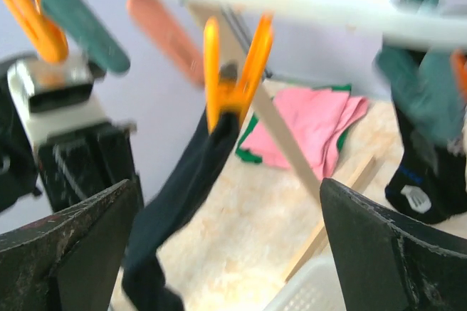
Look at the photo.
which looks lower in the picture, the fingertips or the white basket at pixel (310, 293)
the white basket at pixel (310, 293)
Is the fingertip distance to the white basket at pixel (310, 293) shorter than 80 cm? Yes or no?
yes
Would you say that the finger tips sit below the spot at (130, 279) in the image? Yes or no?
no
